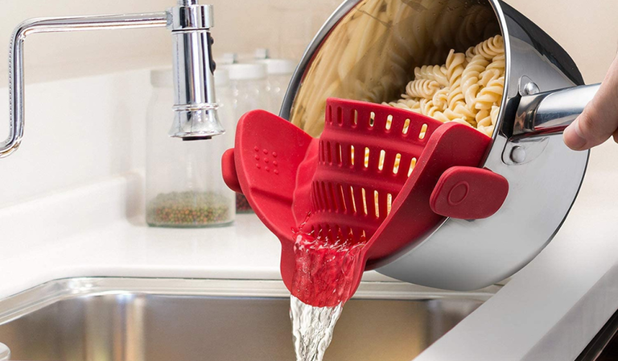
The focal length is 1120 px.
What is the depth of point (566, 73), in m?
0.863
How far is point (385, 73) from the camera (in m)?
1.065
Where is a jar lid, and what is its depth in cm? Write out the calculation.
Pixel: (168, 82)
Endpoints: (150, 77), (229, 77)
Size in the image = 229 - 150 = 79 px
Real size ≈ 8.5 cm
Distance = focal length × real size / size in the image = 1120 × 8.5 / 79 = 120.5 cm
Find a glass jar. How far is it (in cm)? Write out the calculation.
Pixel: (186, 163)
Endpoints: (170, 70), (190, 226)
Size in the image = √((190 - 170)² + (226 - 70)²) = 157 px
Real size ≈ 17.1 cm
Distance = focal length × real size / size in the image = 1120 × 17.1 / 157 = 122.0 cm
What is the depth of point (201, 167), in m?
1.221
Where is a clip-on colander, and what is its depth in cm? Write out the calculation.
Pixel: (361, 177)
Endpoints: (224, 175), (506, 181)
Size in the image = √((506 - 224)² + (181 - 175)²) = 282 px
Real size ≈ 21.1 cm
Distance = focal length × real size / size in the image = 1120 × 21.1 / 282 = 83.8 cm
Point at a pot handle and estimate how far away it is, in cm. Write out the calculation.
Pixel: (552, 110)
Endpoints: (513, 129), (600, 86)
Size in the image = √((600 - 513)² + (129 - 86)²) = 97 px
Real size ≈ 6.8 cm
Distance = focal length × real size / size in the image = 1120 × 6.8 / 97 = 78.5 cm
